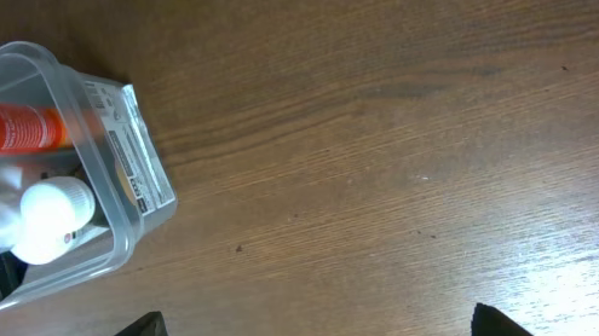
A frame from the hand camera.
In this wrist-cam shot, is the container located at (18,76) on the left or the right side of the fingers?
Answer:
Left
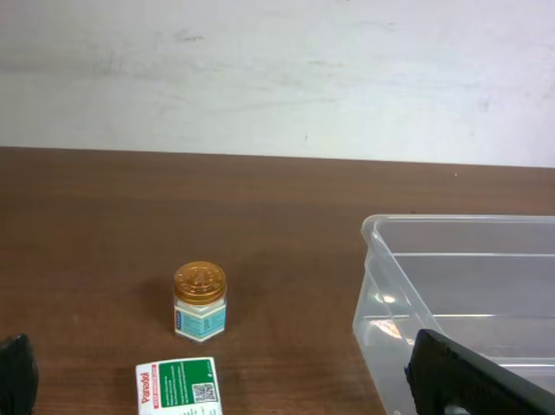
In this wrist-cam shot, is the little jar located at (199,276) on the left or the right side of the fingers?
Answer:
Left
